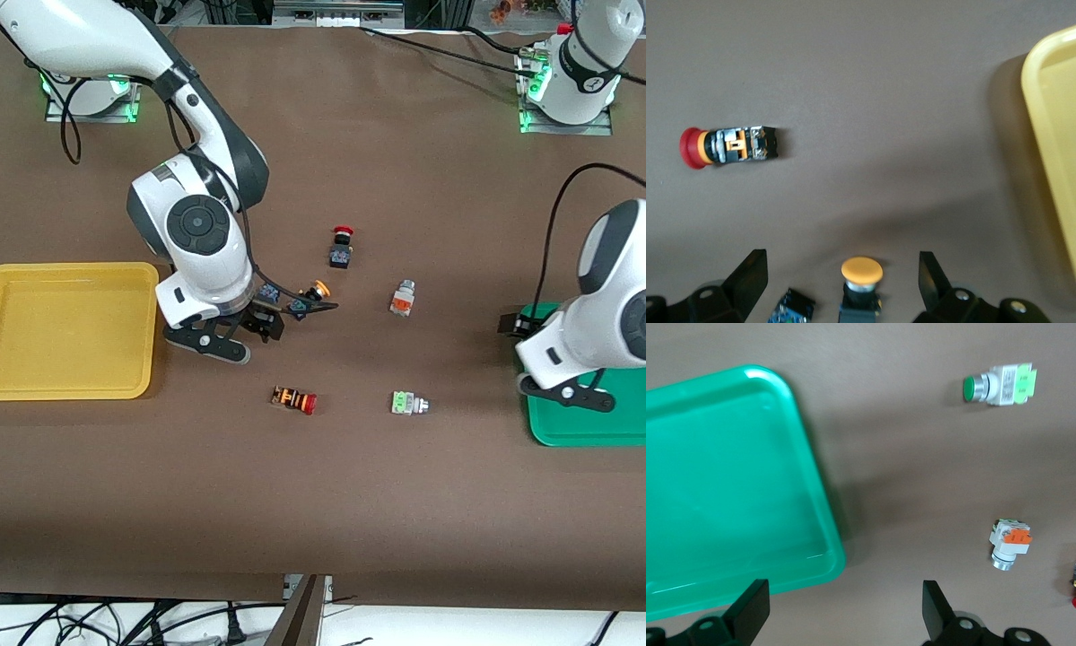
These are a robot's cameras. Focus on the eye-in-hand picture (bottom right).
[request] I want to know the distance between the gripper fingertips and the green tray @ x=814, y=491.
[reply] about 14.5cm
[request] With 6cm more along my pointing direction, would I still be short of the orange block @ x=1009, y=541?
[reply] yes
[request] What's the z-distance of the green block @ x=998, y=385 from the camera?
[reply] about 25.9cm
[request] to point at the green block @ x=998, y=385 how must the gripper move in left right and up down
[reply] 14.6cm right; 15.6cm up
